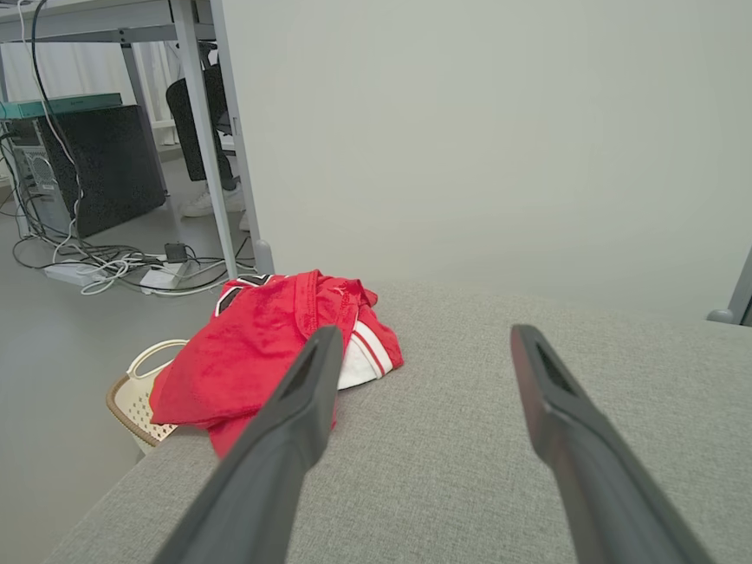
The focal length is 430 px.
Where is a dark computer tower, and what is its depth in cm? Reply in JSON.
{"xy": [111, 146], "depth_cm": 170.5}
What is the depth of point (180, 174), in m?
2.543
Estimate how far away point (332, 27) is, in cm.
72.1
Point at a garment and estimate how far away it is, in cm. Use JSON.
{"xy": [218, 380], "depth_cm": 30.8}
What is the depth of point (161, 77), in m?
2.626
